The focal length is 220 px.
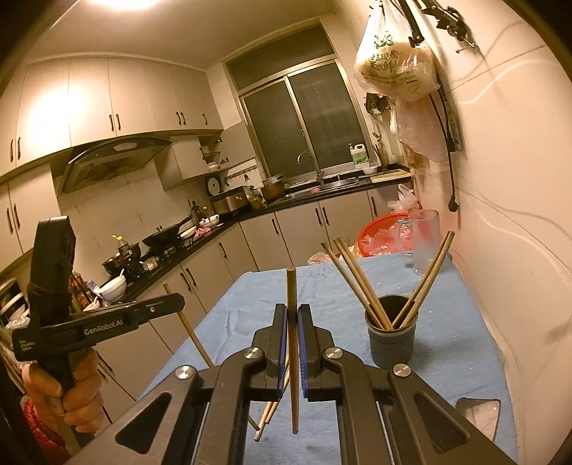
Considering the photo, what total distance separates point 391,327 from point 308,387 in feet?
0.957

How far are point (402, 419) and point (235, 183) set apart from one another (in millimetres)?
2515

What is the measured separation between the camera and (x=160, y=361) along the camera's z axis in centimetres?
98.8

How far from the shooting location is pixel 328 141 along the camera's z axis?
194.3 cm

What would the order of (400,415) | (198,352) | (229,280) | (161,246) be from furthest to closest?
(229,280)
(161,246)
(198,352)
(400,415)

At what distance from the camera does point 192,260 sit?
135.0 cm

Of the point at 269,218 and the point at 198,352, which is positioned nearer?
the point at 198,352

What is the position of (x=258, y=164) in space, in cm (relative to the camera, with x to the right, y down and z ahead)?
(-32.5, -92.3, 216.8)

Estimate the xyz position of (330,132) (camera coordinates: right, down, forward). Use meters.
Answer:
(0.401, -1.167, 1.899)

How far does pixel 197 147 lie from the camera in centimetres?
180.8

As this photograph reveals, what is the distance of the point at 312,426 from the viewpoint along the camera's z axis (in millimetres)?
244

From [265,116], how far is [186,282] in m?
1.815

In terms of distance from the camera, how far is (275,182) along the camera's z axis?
2007mm

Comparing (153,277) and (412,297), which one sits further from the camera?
(153,277)

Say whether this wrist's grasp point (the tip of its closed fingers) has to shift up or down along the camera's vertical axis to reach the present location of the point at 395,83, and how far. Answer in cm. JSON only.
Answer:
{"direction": "up", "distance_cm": 49.2}

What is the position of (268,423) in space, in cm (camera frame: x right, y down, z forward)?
(-3.3, 26.7, 26.5)

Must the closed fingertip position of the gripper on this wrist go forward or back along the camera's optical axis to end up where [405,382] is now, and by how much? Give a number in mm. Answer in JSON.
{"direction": "back", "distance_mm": 71}

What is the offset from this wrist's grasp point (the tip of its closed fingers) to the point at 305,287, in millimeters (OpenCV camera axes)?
(43, 64, 485)

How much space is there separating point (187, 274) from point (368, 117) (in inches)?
76.72

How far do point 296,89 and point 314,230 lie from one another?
1.468 metres

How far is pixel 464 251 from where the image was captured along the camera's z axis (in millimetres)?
582

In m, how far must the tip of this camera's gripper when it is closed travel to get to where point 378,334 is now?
0.207

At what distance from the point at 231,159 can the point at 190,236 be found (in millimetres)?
1035

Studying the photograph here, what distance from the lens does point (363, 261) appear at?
25.26 inches

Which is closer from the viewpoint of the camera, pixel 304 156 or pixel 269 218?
pixel 269 218

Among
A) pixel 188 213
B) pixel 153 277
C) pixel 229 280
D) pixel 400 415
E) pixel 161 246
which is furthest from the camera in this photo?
pixel 188 213

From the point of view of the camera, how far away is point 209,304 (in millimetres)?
1433
